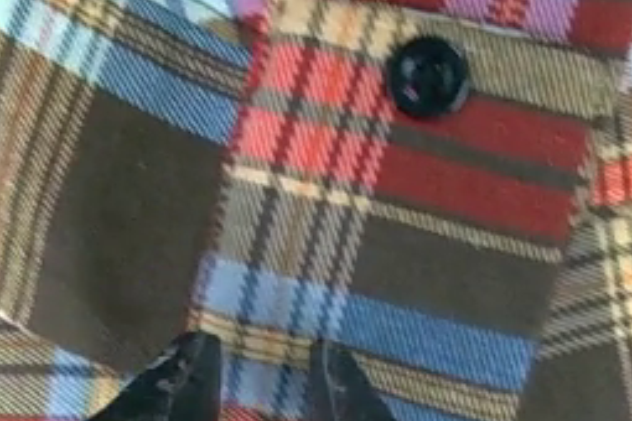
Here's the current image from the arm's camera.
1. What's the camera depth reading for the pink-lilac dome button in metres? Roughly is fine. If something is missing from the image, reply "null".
null
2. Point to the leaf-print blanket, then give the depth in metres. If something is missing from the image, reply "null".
null
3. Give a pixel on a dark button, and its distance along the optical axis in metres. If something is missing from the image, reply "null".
(427, 75), 0.15 m
